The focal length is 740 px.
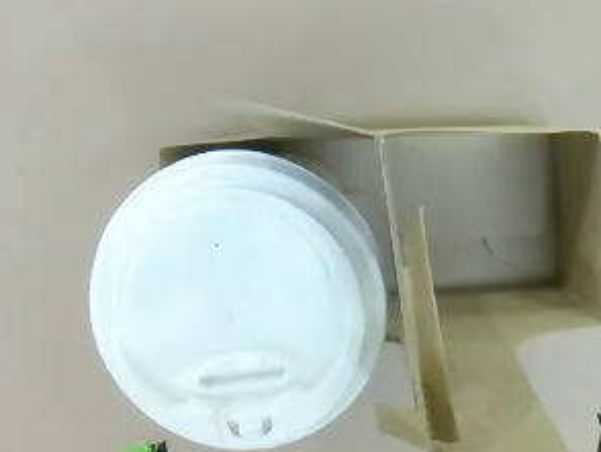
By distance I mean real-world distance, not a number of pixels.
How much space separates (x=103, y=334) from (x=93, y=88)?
207 millimetres

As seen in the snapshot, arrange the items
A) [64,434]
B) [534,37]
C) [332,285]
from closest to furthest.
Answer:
[332,285]
[534,37]
[64,434]

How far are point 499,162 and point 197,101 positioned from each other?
0.16 meters

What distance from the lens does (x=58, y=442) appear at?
40.7cm

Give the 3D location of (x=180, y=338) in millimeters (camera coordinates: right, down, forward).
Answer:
(-36, 33, 215)

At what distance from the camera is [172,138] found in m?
0.39

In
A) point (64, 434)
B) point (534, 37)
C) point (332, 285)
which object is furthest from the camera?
point (64, 434)

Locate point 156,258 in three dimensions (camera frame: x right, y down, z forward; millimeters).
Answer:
(-42, 9, 213)

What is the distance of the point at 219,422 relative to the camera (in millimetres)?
217

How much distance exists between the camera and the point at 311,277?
0.21m

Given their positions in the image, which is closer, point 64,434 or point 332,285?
point 332,285

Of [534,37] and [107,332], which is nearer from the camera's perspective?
[107,332]

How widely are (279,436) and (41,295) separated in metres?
0.23

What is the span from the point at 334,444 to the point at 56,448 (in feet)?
0.54

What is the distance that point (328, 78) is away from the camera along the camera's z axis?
37.6 centimetres

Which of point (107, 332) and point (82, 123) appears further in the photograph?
point (82, 123)

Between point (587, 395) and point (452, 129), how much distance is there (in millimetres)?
163

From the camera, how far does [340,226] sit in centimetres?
21.3

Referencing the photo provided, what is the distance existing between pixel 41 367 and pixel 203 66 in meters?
0.19

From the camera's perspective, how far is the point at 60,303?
1.311 ft

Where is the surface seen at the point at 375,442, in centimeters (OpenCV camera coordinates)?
(3.9, 11.8, 39.0)

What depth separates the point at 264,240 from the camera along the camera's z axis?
21.0 centimetres

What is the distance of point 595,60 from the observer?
0.36 metres
